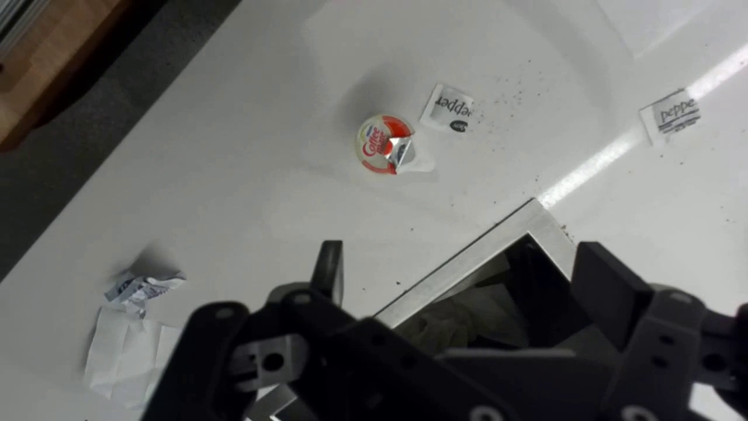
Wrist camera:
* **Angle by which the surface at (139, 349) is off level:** 10°
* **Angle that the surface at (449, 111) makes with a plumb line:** 90°
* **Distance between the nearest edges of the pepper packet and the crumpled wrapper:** 0.203 meters
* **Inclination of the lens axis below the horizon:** 69°
